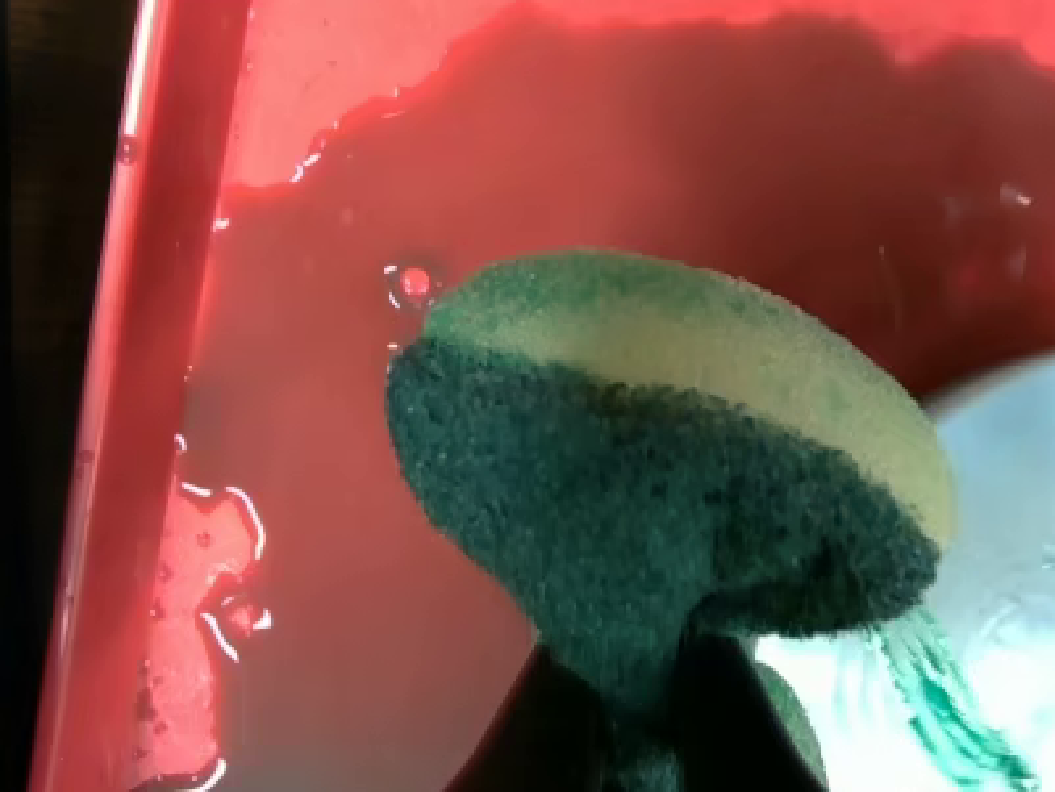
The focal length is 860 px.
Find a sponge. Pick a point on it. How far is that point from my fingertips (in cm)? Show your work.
Where the fingertips would meet: pixel (636, 641), depth ≈ 9.5 cm
Sponge: pixel (674, 461), depth ≈ 7.6 cm
Forward = object depth - fingertip depth = 7.6 - 9.5 = -1.9 cm
Right of the fingertips ≈ 0.4 cm
Down from the fingertips ≈ -2.3 cm
Straight-line distance = √(forward² + right² + down²) = √((-1.9)² + 0.4² + (-2.3)²) = 3.0 cm
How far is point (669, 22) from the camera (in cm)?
17.0
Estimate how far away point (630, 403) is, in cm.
7.5
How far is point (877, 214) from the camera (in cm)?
19.3
